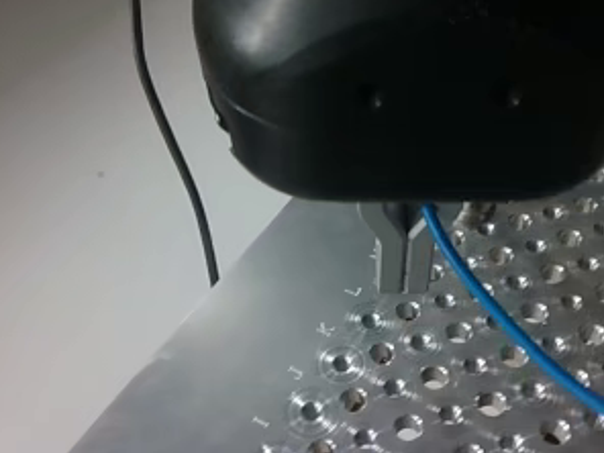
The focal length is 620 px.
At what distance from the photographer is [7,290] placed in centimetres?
116.7

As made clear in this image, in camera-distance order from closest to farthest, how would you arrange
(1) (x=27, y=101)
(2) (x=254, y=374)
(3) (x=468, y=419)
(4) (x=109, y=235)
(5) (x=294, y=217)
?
(3) (x=468, y=419) → (2) (x=254, y=374) → (5) (x=294, y=217) → (4) (x=109, y=235) → (1) (x=27, y=101)

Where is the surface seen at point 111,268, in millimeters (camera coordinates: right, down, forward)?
(-346, 77, 1167)

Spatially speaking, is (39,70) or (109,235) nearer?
(109,235)

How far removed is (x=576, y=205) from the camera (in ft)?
0.815

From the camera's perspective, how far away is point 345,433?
19.5 centimetres

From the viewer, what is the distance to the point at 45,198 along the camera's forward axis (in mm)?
1332

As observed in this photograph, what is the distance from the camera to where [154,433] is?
0.205 metres

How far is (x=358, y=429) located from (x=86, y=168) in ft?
4.240

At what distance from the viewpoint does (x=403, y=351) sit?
0.211m

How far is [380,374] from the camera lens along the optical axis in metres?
0.207

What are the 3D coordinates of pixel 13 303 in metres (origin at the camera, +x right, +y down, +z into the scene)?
(-0.506, 0.136, 1.144)

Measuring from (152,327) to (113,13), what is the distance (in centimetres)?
113.3

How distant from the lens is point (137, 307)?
43.03 inches

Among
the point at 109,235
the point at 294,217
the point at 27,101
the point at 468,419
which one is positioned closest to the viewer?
the point at 468,419

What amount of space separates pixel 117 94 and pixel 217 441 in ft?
4.836

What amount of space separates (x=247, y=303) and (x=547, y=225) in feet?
0.401

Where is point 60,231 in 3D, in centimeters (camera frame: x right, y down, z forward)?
(-46.7, 1.1, 125.8)

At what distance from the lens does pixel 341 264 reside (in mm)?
242

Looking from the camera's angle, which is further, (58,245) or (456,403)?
(58,245)

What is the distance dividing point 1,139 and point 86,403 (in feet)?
2.547

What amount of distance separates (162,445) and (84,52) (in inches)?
66.13

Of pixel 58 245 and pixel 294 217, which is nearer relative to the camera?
pixel 294 217
